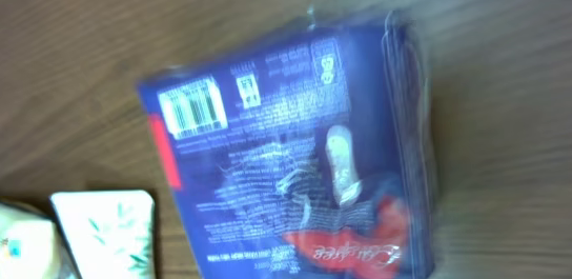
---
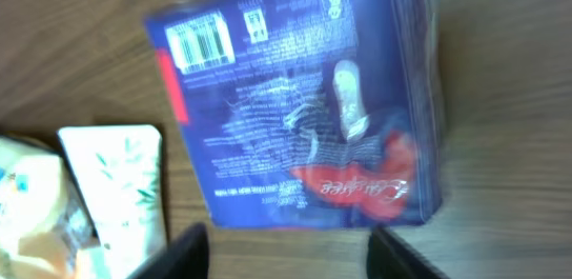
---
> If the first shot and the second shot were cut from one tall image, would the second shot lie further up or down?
down
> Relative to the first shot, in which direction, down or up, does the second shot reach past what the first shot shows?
down
